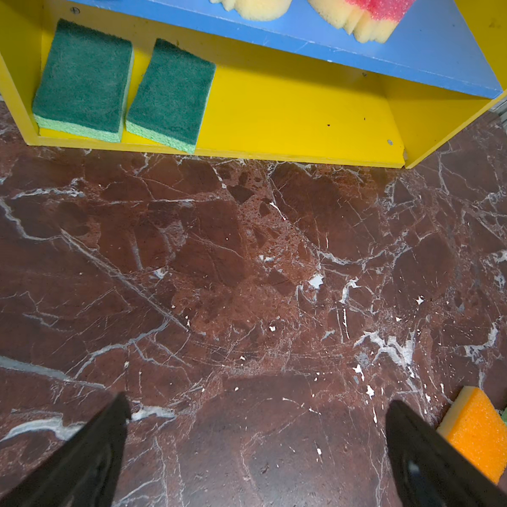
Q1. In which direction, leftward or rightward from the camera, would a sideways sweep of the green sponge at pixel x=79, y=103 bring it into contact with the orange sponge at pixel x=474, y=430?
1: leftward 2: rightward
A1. 2: rightward

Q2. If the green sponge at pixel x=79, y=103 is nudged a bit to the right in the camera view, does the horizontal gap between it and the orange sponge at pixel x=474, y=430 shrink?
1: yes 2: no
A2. 1: yes

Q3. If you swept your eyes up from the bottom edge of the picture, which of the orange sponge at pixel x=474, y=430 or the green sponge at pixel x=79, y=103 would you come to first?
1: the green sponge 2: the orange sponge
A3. 2: the orange sponge

